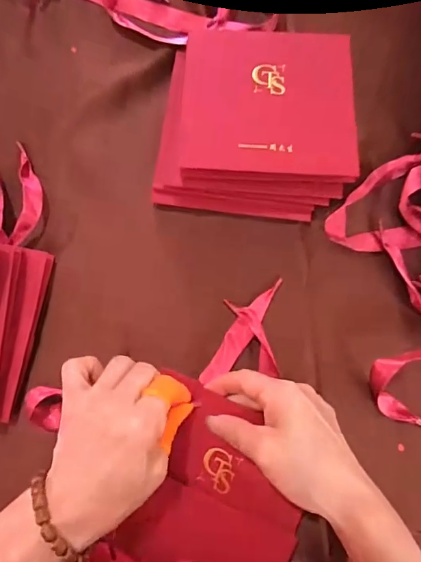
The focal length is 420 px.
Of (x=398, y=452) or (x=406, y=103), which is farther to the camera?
(x=406, y=103)

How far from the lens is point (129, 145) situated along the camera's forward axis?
1.275 ft

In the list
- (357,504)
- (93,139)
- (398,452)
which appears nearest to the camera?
(357,504)

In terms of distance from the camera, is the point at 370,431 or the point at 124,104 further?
the point at 124,104

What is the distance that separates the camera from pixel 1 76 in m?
0.402

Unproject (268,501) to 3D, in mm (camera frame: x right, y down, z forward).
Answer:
(43, 163, 312)

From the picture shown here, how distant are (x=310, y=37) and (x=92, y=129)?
20.9 centimetres

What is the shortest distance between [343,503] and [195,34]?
0.373 meters

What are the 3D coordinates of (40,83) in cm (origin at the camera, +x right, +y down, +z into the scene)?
(-16.1, -18.7, 40.0)

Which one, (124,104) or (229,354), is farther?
(124,104)

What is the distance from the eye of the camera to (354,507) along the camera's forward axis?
248 mm

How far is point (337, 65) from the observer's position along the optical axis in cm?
35.1

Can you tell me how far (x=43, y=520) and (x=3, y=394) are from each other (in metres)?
0.119

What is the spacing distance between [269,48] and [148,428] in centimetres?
31.7

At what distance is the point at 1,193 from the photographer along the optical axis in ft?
1.201

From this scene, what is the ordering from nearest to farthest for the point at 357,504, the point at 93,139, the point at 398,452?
the point at 357,504
the point at 398,452
the point at 93,139

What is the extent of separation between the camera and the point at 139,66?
398 millimetres

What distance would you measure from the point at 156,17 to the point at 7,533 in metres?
0.436

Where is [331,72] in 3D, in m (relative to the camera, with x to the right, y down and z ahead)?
(0.100, -0.171, 0.348)

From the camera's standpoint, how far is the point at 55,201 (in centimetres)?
37.4

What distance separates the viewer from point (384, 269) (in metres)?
0.363

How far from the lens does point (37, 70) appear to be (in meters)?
0.402

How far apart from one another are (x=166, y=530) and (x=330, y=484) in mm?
134
